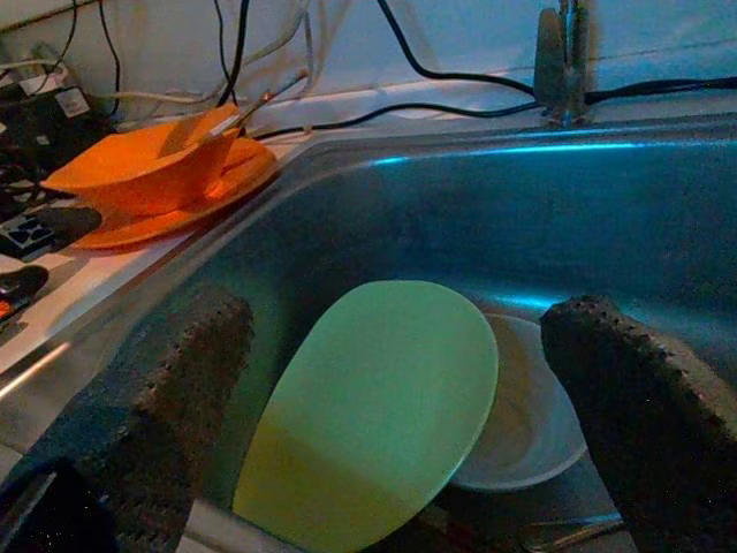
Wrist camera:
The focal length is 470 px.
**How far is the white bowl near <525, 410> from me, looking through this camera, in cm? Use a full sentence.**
The estimated depth of the white bowl near <525, 410> from the camera is 33.6cm.

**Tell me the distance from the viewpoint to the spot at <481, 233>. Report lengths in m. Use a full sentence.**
The spot at <481, 233> is at a depth of 0.441m.

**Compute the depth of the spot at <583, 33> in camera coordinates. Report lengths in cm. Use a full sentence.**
The spot at <583, 33> sits 36.0cm from the camera.

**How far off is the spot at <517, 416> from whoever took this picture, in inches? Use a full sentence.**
The distance between the lens and the spot at <517, 416> is 13.2in.

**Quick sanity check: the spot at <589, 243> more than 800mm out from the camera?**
No.

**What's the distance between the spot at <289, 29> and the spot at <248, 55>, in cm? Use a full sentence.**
Between the spot at <289, 29> and the spot at <248, 55>, the distance is 6.7cm.

